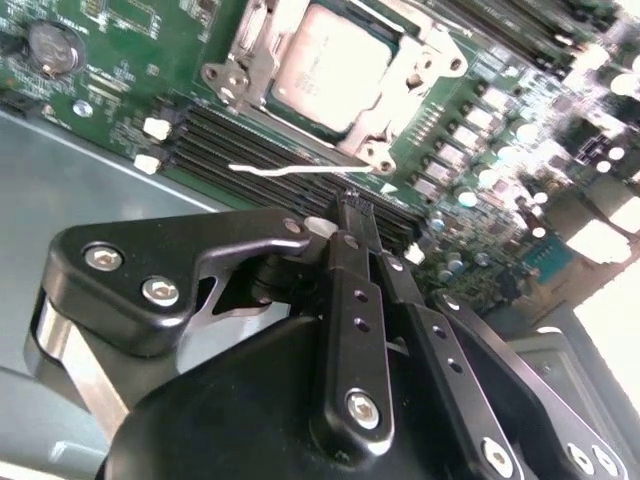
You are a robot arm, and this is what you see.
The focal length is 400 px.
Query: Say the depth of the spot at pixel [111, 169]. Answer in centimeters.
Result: About 20.3 centimeters
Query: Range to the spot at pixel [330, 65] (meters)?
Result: About 0.169 meters
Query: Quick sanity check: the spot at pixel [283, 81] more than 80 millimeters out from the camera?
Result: Yep
